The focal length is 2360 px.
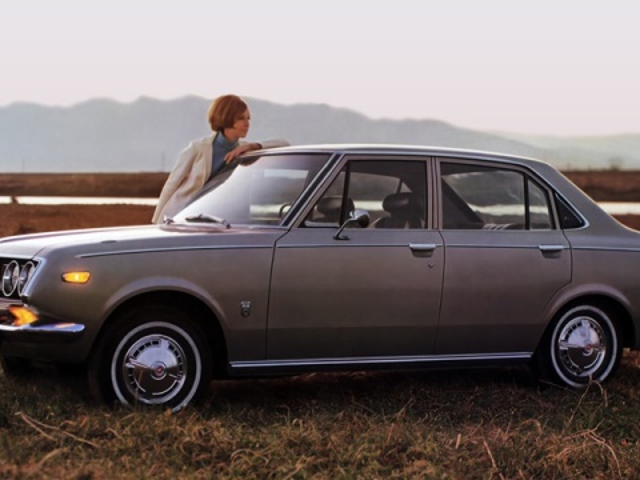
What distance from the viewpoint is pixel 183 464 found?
11.9 meters

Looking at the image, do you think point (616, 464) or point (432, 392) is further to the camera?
point (432, 392)

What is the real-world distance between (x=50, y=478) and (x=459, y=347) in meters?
6.26

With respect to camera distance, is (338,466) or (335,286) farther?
(335,286)

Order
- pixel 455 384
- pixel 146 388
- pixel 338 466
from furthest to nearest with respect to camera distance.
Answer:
pixel 455 384 > pixel 146 388 > pixel 338 466

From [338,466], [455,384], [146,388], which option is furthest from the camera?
[455,384]

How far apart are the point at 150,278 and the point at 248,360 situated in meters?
1.08

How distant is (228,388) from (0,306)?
106 inches

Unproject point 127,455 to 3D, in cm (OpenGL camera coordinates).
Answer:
(-98, -110, -1204)

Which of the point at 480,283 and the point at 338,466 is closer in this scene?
the point at 338,466

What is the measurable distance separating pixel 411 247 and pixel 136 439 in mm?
3950

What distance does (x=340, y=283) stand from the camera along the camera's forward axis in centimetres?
1540

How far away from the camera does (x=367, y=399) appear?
1610 cm

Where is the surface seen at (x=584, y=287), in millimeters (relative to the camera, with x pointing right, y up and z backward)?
(1930, -345, -17212)

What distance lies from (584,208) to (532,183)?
1.58ft

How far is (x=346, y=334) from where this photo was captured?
51.0ft

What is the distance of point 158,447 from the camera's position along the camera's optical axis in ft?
39.9

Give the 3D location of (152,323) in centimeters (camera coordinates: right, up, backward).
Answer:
(-102, -51, -1443)

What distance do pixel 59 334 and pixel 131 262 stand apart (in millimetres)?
647

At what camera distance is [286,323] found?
49.8 ft

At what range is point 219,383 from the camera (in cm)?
1753

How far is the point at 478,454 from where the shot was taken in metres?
12.6

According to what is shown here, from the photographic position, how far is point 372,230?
15803 millimetres
